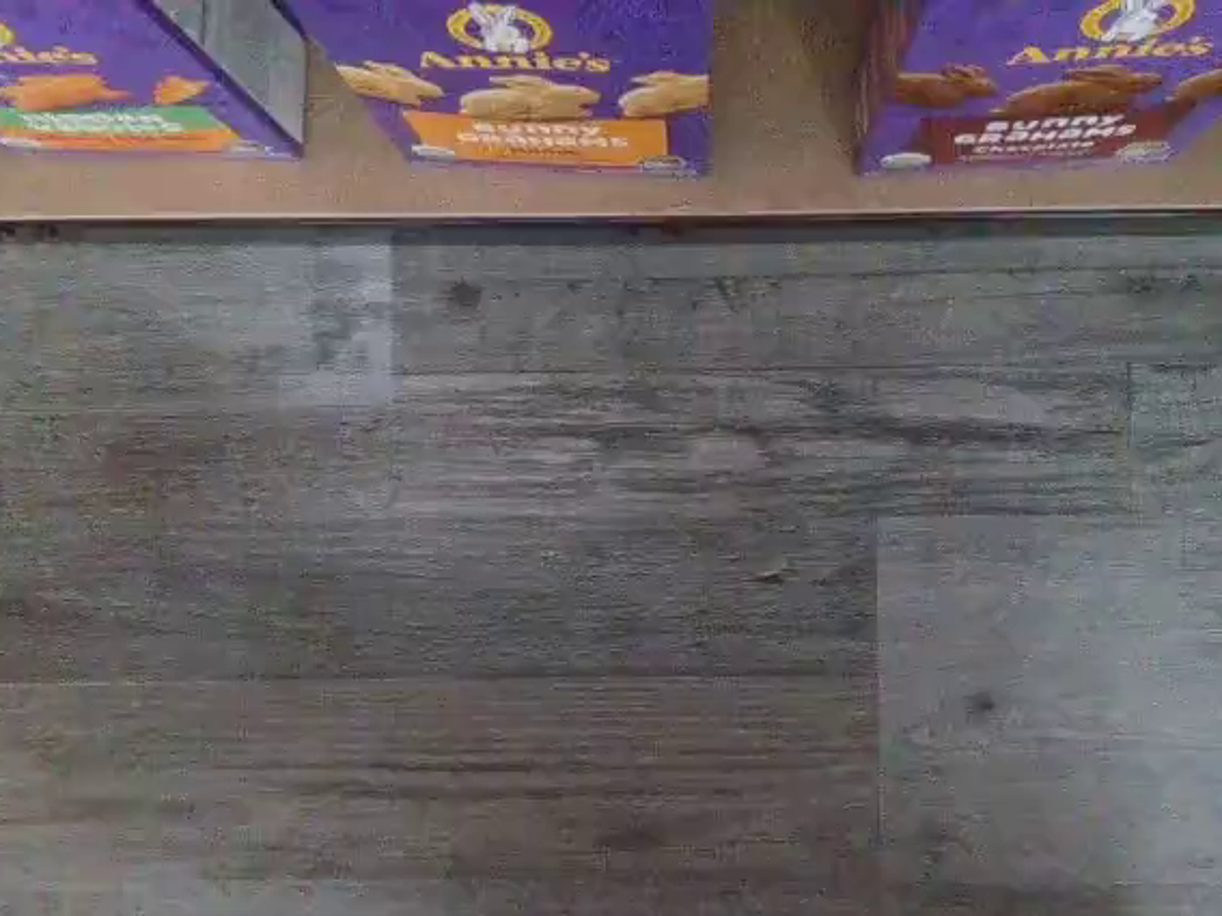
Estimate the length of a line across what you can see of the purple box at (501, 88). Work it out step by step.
Actual size ≈ 13.4 cm
Endpoints: (352, 88), (707, 88)
Apparent size = 707 - 352 = 355 px
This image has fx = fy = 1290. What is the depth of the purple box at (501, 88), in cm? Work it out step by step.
Distance from the camera = focal length · actual size / apparent size = 1290 · 13.4 / 355 = 48.7 cm
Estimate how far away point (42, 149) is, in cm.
59.3
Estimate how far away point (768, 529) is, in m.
0.660
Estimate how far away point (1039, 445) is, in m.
0.653
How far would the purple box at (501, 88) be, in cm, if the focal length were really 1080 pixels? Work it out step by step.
Distance from the camera = focal length · actual size / apparent size = 1080 · 13.4 / 355 = 40.8 cm
